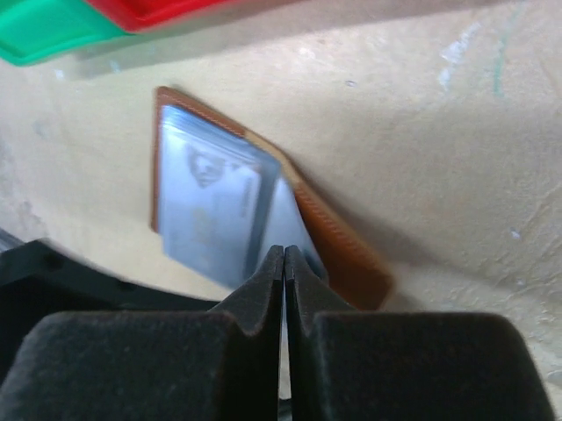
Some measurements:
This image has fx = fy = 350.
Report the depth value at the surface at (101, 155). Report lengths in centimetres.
25.7 centimetres
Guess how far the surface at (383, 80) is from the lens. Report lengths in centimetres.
12.2 centimetres
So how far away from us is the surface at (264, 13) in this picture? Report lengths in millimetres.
136 millimetres
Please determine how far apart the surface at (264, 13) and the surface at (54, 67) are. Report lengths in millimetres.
191 millimetres
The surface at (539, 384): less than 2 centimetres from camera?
no
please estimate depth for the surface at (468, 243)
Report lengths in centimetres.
12.9 centimetres
